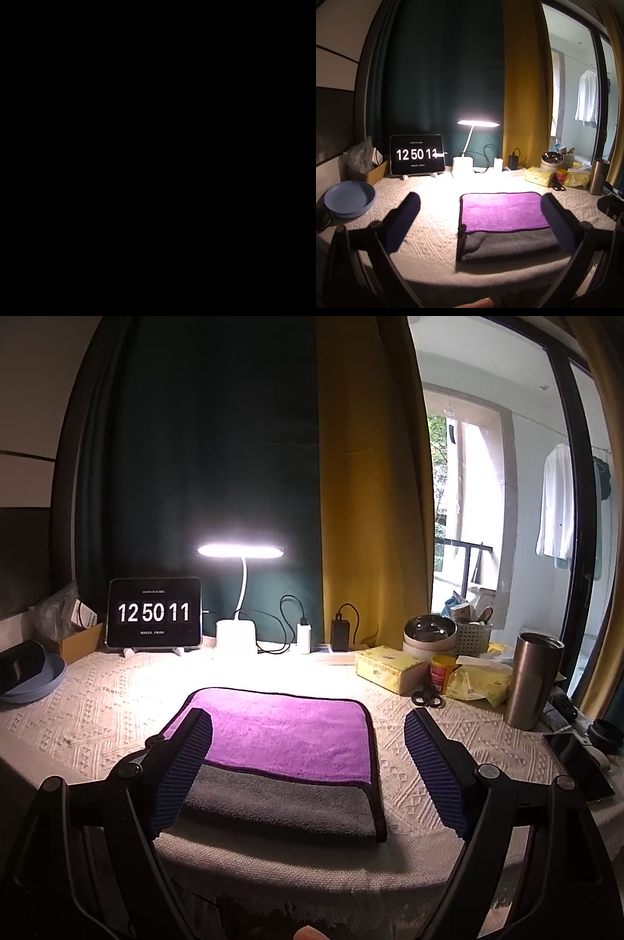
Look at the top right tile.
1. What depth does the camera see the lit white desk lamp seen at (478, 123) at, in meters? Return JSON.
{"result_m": 0.525}
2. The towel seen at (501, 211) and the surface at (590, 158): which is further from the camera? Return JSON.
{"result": "surface at (590, 158)"}
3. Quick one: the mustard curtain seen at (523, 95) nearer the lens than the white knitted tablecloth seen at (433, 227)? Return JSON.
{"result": false}
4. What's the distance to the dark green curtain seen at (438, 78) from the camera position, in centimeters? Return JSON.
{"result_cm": 60.4}
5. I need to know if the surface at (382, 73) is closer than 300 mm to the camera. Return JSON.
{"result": false}
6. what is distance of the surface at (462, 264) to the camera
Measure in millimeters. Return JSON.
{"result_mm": 224}
